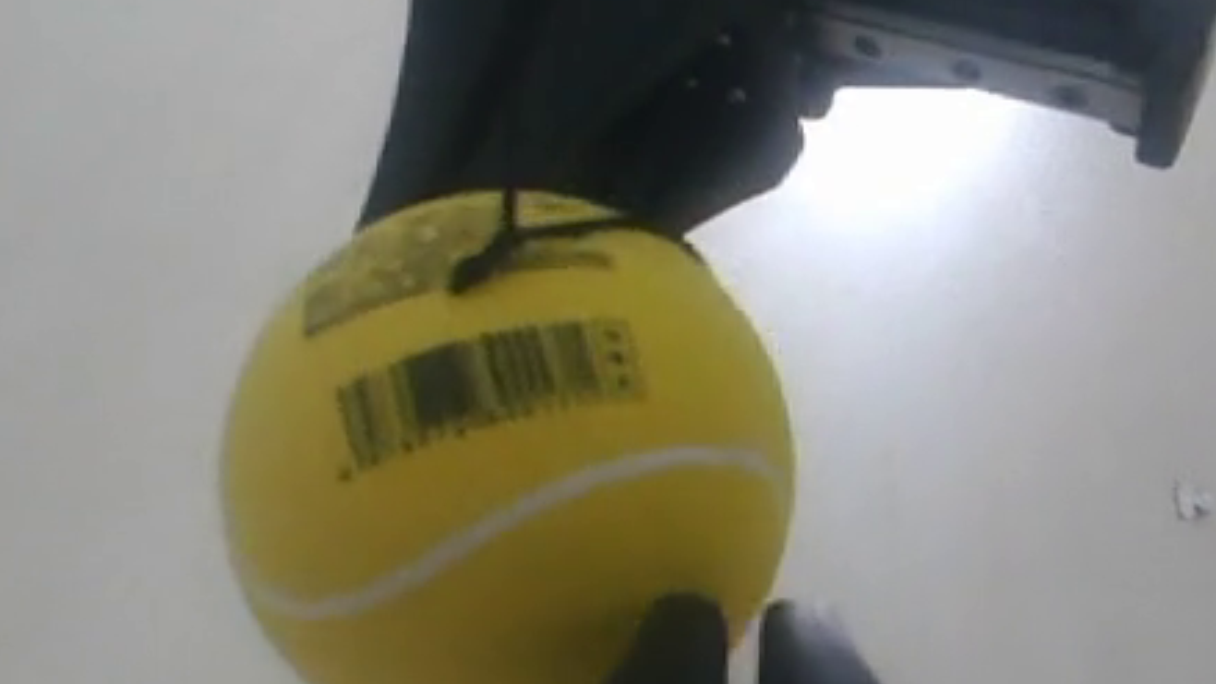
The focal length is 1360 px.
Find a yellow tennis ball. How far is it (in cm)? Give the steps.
Location: (475, 477)
Edge pixels: (256, 611), (741, 315)
Apparent size = √((741 − 256)² + (611 − 315)²) = 568 px
Real size ≈ 5.1 cm
Distance from the camera = focal length × real size / apparent size = 1360 × 5.1 / 568 = 12.2 cm
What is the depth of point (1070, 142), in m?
0.41
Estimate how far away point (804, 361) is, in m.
0.31
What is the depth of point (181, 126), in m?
0.35
